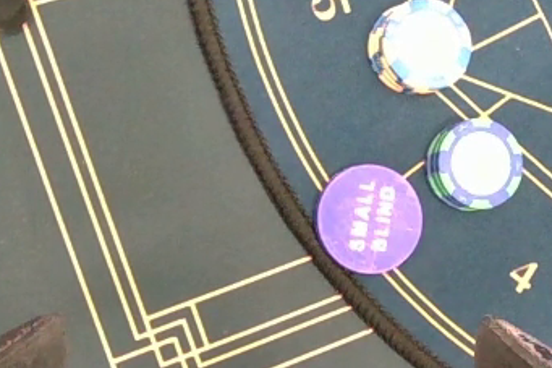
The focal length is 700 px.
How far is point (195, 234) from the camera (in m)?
0.296
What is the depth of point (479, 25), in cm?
31.9
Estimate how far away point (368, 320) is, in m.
0.306
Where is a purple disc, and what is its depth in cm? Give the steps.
Position in the image: (369, 221)
Edge pixels: (369, 164), (369, 273)
Span in pixels = 273 - 164 = 109 px
True span ≈ 4.7 cm
Distance from the camera = focal length · true span / span in pixels = 700 · 4.7 / 109 = 30.2 cm
